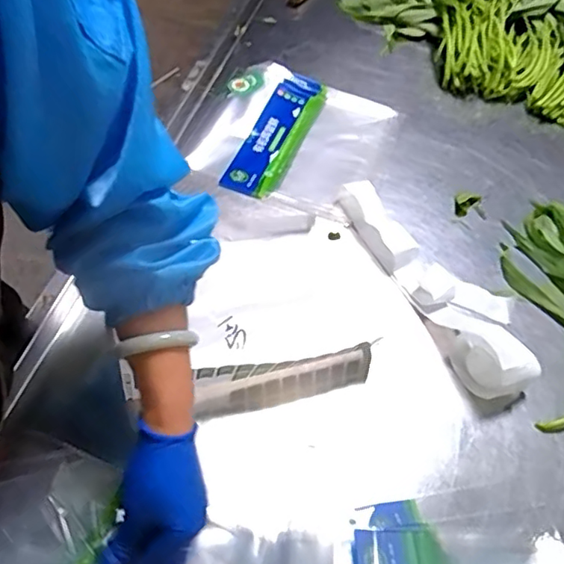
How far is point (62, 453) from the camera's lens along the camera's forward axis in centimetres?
48.6

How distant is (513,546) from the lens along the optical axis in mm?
523

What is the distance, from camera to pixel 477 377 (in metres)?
0.620

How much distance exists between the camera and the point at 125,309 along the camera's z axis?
42.3 centimetres

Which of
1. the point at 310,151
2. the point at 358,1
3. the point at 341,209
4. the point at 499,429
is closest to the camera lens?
the point at 499,429

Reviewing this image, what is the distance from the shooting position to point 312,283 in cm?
69.0

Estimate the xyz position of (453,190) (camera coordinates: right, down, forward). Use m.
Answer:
(0.244, -0.131, 0.818)

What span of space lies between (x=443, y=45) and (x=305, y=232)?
1.596ft

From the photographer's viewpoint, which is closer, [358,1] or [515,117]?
[515,117]

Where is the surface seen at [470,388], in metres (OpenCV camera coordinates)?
(0.205, 0.117, 0.621)

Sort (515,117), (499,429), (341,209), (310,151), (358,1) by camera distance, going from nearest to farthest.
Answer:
1. (499,429)
2. (341,209)
3. (310,151)
4. (515,117)
5. (358,1)

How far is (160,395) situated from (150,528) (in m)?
0.108

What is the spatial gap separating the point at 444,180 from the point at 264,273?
1.079 feet

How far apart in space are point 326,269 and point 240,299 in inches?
5.02

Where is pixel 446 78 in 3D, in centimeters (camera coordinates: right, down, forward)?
(27.3, -34.0, 96.4)

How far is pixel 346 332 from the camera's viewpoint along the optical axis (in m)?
0.659

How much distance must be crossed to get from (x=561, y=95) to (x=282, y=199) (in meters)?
0.508

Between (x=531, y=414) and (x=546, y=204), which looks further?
(x=546, y=204)

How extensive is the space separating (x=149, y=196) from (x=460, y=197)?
0.541 m

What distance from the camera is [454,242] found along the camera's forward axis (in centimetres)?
76.0

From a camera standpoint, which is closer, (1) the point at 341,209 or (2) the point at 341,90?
(1) the point at 341,209

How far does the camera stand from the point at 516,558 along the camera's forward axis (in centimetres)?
51.6

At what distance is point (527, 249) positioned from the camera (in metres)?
0.757
